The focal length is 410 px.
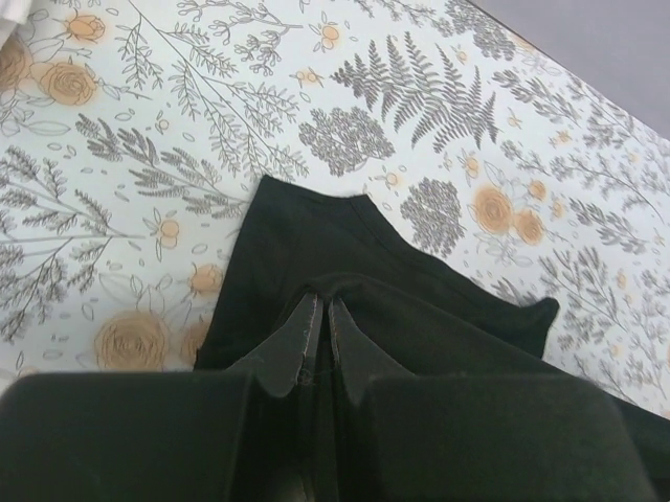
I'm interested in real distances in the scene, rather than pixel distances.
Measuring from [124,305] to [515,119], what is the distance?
352 millimetres

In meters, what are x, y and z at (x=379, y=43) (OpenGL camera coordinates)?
(0.042, 0.170, -0.327)

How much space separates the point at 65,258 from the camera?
229 millimetres

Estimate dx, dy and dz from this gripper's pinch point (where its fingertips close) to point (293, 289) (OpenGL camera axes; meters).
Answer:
(-0.020, -0.005, -0.122)

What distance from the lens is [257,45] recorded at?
0.289 meters

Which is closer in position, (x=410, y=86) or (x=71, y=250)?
(x=71, y=250)

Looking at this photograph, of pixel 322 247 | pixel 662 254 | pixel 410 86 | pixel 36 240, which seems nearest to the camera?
pixel 36 240

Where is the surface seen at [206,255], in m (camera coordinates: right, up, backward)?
(-0.075, 0.000, -0.256)

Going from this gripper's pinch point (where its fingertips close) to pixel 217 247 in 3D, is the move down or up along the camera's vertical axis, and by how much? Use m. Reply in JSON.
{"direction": "up", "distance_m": 0.023}

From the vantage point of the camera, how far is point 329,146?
298mm

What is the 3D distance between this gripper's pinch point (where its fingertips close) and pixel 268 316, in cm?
12.0

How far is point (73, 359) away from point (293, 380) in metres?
0.204

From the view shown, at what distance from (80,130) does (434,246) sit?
252 millimetres

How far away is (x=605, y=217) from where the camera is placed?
0.394 meters

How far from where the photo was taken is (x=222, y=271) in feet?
0.847

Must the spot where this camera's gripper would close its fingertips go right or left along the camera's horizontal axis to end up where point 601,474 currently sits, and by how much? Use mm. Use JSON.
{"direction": "right", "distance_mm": 21}

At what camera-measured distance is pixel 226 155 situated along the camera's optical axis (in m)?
0.270

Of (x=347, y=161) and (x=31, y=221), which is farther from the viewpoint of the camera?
(x=347, y=161)

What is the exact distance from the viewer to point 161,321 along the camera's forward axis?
24.2cm

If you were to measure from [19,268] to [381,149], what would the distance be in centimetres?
24.5

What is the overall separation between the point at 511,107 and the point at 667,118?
0.720ft

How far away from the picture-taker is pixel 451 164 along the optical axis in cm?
33.5

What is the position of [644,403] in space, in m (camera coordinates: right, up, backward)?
(0.294, -0.137, -0.375)

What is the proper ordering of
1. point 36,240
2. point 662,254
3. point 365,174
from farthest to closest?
point 662,254, point 365,174, point 36,240

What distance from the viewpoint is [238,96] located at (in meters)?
0.279

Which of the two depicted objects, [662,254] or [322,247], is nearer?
[322,247]

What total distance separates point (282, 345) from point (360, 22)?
0.310 m
